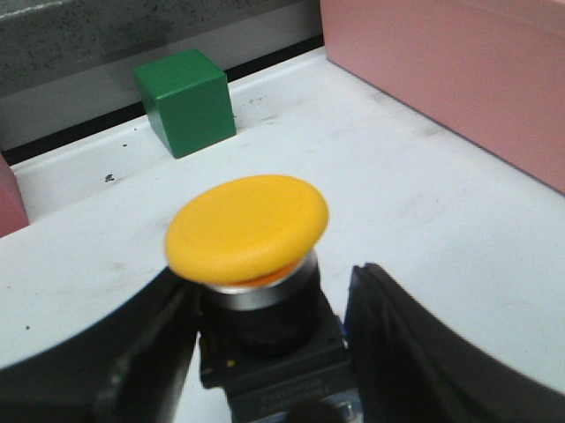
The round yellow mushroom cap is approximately 39 millimetres in width.
